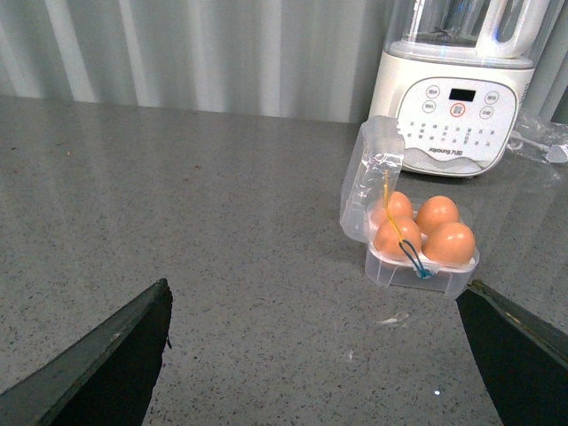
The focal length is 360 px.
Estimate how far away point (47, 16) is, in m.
0.718
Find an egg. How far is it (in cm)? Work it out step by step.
Pixel: (450, 244)
Edges: (447, 262), (452, 222)
Apparent size = sqrt((452 - 447)**2 + (262 - 222)**2) = 40 px
Physical size ~ 3.7 cm
Distance = focal length * physical size / apparent size = 360 * 3.7 / 40 = 33.3 cm
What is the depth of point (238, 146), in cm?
61.9
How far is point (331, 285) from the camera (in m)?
0.329
